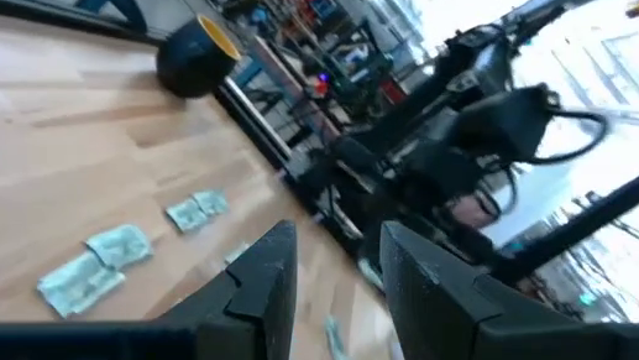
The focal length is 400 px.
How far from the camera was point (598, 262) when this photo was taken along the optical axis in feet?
12.142

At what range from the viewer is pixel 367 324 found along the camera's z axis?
2.074 feet

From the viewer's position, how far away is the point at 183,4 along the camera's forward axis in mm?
3524

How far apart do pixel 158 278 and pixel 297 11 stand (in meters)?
3.884

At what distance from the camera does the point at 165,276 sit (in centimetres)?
34.3

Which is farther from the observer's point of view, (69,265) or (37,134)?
(37,134)

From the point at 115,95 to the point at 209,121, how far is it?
0.193 meters

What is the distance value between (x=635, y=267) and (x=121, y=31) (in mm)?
4425

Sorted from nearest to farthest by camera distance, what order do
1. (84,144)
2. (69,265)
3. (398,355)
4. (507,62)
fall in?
1. (69,265)
2. (84,144)
3. (507,62)
4. (398,355)

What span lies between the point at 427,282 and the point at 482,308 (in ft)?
0.053

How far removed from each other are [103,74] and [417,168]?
37.9 centimetres

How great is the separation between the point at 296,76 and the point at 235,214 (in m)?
1.222

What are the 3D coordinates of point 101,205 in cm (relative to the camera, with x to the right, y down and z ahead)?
(-18.6, 2.2, 33.5)

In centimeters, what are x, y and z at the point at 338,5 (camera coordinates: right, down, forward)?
(17.5, -167.1, 381.3)

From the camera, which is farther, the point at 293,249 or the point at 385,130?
the point at 385,130

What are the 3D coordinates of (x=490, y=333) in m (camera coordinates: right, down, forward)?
(0.024, 0.022, 0.058)

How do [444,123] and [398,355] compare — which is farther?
[398,355]

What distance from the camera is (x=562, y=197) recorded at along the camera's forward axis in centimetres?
344.6

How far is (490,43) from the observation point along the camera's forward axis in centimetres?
60.7

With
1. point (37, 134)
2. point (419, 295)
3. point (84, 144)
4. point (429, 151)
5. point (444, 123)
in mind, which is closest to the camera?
point (419, 295)

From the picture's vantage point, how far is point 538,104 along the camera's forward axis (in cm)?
38.7

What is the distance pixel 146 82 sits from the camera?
55.0 cm

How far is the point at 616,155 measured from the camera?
349.4 centimetres
